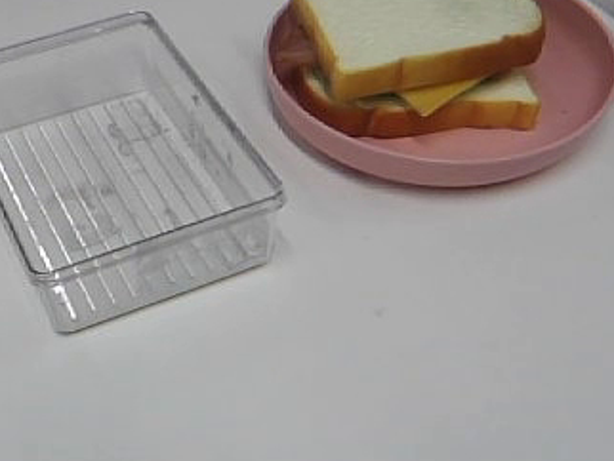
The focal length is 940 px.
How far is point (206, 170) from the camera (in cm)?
54.6
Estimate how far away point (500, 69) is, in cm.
54.9
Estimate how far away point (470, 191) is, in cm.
53.1
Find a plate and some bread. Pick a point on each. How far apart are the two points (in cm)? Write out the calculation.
Plate: pixel (576, 71), depth ≈ 57.5 cm
Bread: pixel (410, 23), depth ≈ 54.4 cm
Gap in the image plane ≈ 10.9 cm
Depth gap = 57.5 - 54.4 = 3.1 cm
Distance = √(gap in the image plane² + depth gap²) = √(10.9² + 3.1²) = 11.3 cm
